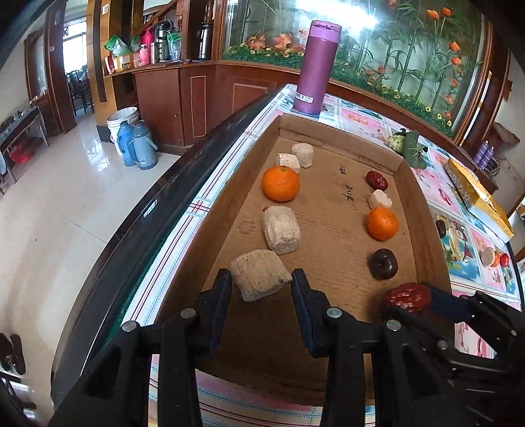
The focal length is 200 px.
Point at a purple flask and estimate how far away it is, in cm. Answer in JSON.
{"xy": [317, 67], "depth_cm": 30.3}
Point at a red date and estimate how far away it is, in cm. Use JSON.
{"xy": [377, 180], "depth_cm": 22.1}
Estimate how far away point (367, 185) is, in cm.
23.4
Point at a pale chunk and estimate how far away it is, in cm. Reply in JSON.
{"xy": [259, 274], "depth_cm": 10.9}
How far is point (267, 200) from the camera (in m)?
0.19
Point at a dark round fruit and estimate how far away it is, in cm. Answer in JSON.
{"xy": [383, 263], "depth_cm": 14.0}
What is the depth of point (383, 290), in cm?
14.4
